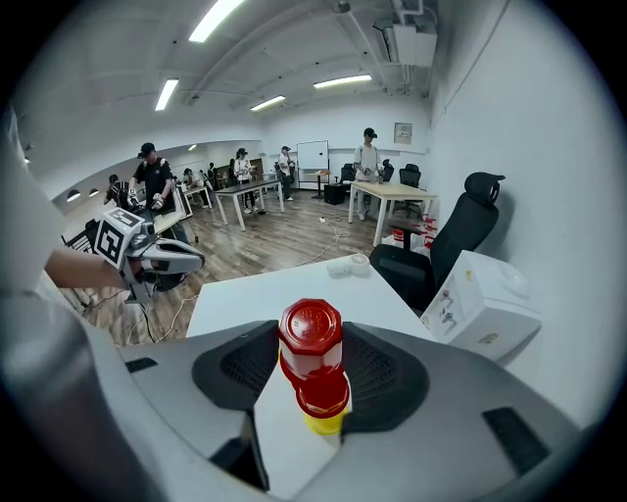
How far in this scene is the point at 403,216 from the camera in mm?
2949

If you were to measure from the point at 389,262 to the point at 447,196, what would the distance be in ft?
5.225

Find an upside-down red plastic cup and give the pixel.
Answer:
(310,337)

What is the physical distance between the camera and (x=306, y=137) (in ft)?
14.090

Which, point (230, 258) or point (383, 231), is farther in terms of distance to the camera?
point (383, 231)

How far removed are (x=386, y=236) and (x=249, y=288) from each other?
7.600ft

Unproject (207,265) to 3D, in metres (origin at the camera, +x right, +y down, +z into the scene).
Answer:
(-1.465, 0.214, 1.836)

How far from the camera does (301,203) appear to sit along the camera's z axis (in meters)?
3.966

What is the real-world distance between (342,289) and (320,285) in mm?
67

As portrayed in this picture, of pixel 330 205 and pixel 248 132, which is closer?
pixel 330 205

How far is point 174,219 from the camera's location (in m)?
1.331

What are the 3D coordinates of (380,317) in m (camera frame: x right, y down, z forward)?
(0.176, 0.172, 0.342)

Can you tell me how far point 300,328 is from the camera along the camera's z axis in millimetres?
101

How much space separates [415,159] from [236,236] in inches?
182.22

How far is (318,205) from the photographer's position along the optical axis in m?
3.750

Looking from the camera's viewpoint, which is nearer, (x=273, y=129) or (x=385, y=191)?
(x=385, y=191)

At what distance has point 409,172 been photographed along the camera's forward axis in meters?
2.763

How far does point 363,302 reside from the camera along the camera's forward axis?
1.267 feet
